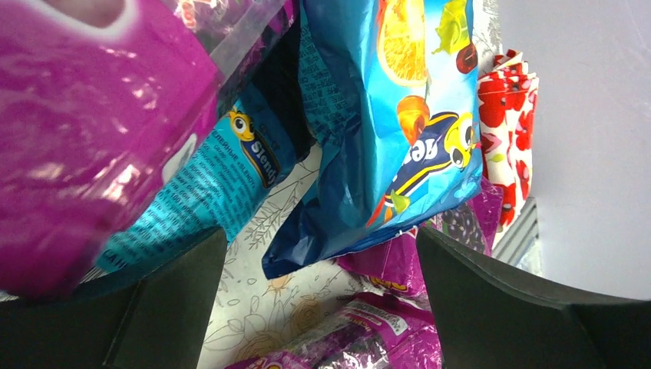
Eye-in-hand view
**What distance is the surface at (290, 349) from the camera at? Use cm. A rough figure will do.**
18 cm

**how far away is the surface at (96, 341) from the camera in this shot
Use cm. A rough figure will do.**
6 cm

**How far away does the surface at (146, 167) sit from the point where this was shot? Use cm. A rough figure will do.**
8 cm

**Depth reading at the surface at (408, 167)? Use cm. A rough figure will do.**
17 cm

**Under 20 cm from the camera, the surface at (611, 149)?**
nope

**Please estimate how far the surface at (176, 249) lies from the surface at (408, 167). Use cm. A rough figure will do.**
11 cm

